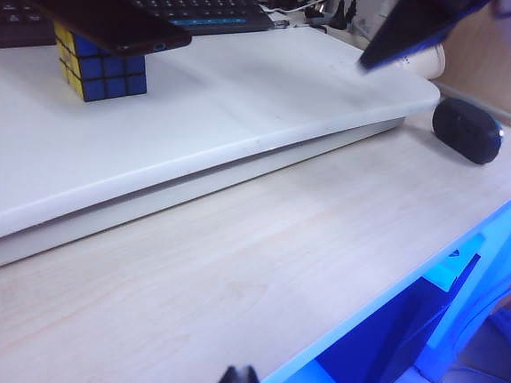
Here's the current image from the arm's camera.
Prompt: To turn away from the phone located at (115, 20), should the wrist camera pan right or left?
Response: Right.

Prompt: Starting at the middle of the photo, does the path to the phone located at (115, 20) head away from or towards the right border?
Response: Away from.

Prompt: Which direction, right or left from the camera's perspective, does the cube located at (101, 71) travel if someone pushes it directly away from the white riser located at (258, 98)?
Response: Left.

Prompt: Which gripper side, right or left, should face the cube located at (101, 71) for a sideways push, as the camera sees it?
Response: Left.

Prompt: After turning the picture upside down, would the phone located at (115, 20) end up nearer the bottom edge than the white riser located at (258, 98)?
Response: Yes.

